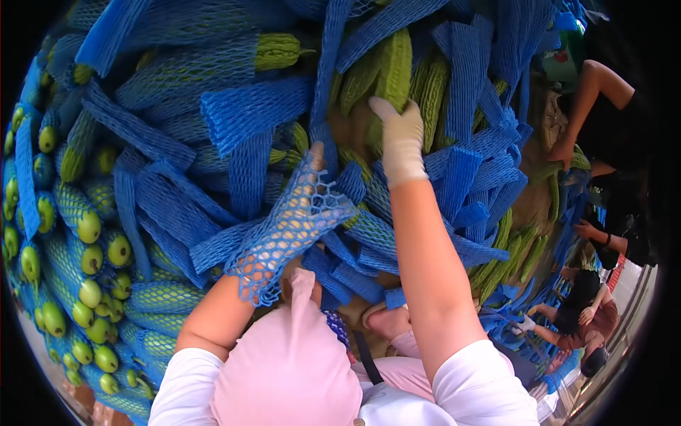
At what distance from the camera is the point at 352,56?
10.00 inches

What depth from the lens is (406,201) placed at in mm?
259

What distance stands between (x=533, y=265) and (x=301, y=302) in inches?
40.11

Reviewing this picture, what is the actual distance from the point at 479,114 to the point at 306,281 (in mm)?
493

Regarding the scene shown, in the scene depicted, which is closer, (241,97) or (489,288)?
(241,97)

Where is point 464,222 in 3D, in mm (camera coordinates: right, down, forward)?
(298, 36, 425)

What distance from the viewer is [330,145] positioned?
1.225 feet

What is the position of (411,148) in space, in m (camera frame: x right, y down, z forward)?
(0.098, -0.071, 0.250)

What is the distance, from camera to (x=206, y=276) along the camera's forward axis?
0.33m

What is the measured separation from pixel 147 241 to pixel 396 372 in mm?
538

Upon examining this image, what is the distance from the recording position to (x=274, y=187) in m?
0.35

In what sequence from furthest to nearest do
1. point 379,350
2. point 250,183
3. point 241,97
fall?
point 379,350 > point 250,183 > point 241,97

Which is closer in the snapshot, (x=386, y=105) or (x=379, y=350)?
(x=386, y=105)

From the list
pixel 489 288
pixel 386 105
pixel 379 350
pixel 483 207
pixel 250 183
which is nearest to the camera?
pixel 386 105

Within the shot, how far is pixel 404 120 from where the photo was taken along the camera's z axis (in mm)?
252

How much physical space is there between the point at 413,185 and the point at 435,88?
236 millimetres

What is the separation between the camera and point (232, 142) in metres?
0.18

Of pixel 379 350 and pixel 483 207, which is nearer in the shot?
pixel 483 207

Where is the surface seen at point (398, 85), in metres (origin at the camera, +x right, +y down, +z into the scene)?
(0.092, -0.167, 0.258)

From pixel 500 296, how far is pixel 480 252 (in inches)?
19.12

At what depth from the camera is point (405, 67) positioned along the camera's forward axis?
247mm

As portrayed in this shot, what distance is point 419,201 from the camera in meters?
0.25

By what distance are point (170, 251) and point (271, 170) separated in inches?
8.74
